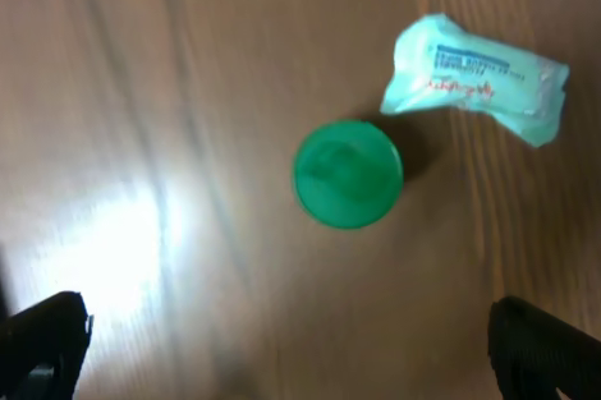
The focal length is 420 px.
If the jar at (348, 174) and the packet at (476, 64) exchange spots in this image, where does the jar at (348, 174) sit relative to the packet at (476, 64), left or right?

right

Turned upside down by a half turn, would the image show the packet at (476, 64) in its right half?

no

